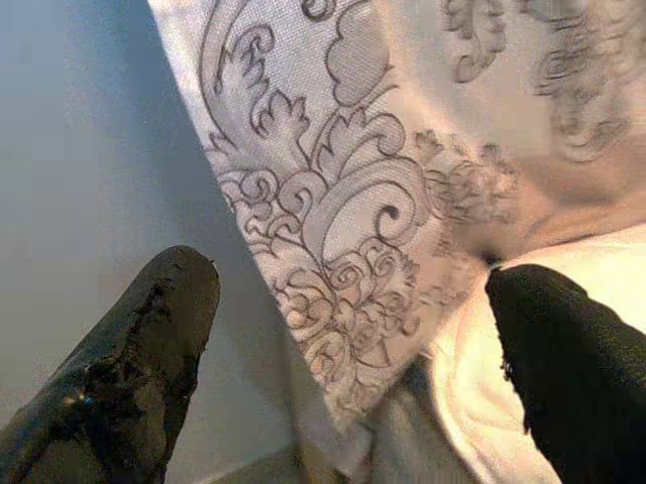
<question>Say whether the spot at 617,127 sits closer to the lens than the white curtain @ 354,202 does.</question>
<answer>No</answer>
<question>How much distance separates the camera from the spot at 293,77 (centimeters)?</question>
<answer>Somewhere near 23.0 centimeters.</answer>
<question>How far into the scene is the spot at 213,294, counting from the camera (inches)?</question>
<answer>That's 3.8 inches.</answer>
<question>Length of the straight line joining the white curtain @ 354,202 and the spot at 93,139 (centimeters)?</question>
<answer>Approximately 24.4 centimeters.</answer>
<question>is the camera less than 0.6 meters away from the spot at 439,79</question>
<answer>Yes</answer>
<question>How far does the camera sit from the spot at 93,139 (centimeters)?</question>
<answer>Its depth is about 35.0 centimeters.</answer>
